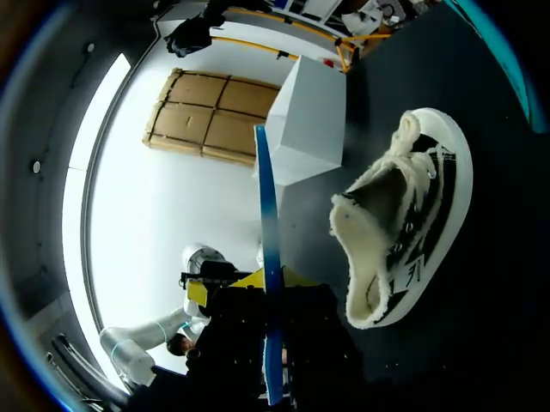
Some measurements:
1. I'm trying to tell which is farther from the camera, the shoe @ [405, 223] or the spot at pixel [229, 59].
The spot at pixel [229, 59]
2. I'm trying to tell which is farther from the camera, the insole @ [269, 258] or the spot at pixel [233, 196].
The spot at pixel [233, 196]
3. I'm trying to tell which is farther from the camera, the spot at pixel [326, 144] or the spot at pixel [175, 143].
The spot at pixel [175, 143]
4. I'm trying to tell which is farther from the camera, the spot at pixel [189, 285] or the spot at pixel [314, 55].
The spot at pixel [314, 55]
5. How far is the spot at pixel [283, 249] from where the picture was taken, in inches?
About 23.5 inches
